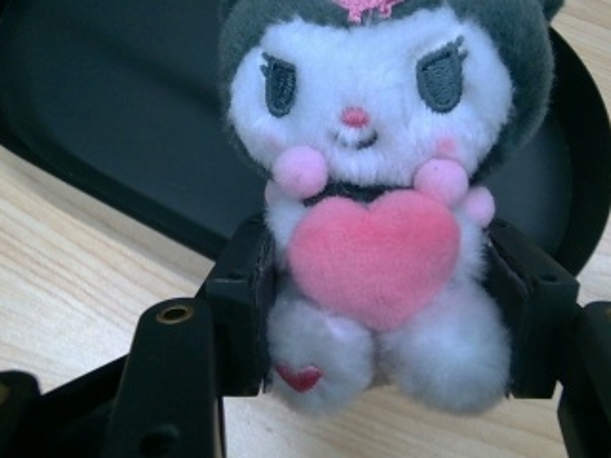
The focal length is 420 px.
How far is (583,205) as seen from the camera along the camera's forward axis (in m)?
0.168

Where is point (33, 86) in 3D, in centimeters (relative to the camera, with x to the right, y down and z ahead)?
(-13.2, -6.9, 21.2)

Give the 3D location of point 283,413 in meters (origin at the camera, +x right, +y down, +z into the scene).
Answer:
(-0.009, 0.077, 0.175)

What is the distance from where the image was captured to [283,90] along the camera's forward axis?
73mm

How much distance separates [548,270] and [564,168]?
13.6cm

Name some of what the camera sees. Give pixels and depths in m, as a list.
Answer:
- plush toy (375, 191): 0.074 m

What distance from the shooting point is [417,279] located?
0.070m

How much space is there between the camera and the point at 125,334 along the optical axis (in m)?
0.187

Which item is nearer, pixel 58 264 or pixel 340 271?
pixel 340 271

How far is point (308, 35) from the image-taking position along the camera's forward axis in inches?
2.71

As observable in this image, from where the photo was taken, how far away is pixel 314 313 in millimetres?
76

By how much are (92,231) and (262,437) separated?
11.9cm

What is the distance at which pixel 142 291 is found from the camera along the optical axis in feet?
0.622

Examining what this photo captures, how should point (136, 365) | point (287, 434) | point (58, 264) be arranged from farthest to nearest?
point (58, 264), point (287, 434), point (136, 365)

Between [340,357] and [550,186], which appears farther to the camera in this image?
[550,186]

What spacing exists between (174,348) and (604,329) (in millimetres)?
66

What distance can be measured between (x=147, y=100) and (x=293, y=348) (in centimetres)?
16.9

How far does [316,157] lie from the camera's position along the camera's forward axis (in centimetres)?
7.4
